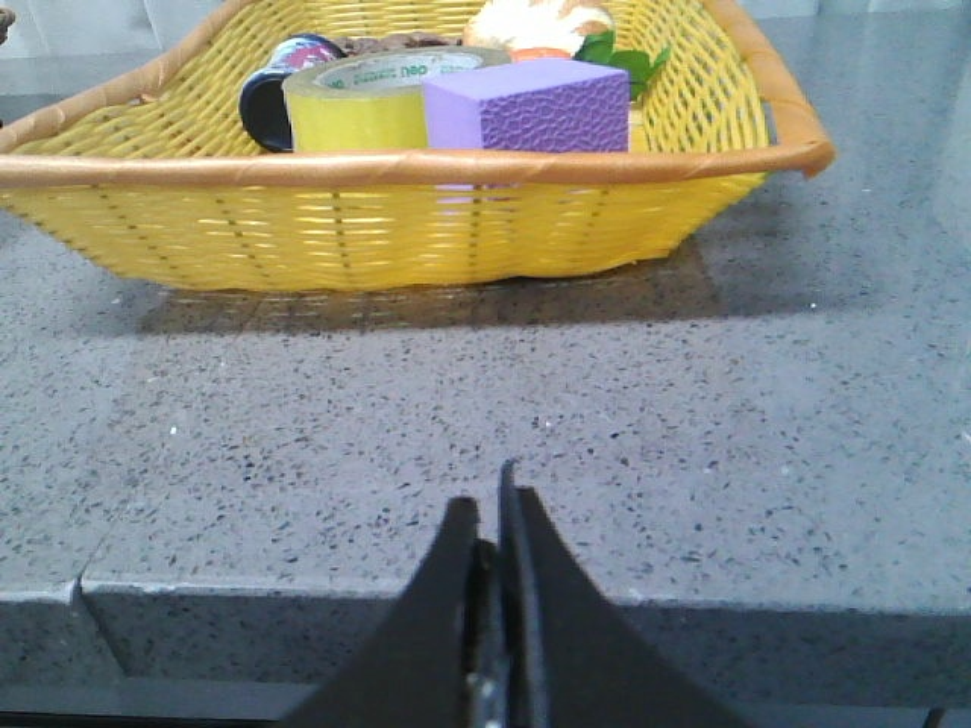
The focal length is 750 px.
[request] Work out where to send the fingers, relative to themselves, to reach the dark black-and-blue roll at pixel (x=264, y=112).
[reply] Left: 122mm, up: 47mm, forward: 325mm
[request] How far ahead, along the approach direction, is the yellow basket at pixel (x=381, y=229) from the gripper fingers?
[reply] 161mm
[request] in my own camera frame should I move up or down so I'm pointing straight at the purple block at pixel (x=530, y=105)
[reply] Up
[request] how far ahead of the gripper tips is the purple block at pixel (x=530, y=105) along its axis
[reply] 175mm
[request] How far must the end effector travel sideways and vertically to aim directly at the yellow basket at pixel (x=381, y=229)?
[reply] Left: 39mm, up: 17mm
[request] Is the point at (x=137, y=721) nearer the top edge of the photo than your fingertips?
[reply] No
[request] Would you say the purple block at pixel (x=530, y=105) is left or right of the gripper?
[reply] Right
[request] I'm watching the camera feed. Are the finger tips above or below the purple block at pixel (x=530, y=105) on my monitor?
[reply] Below
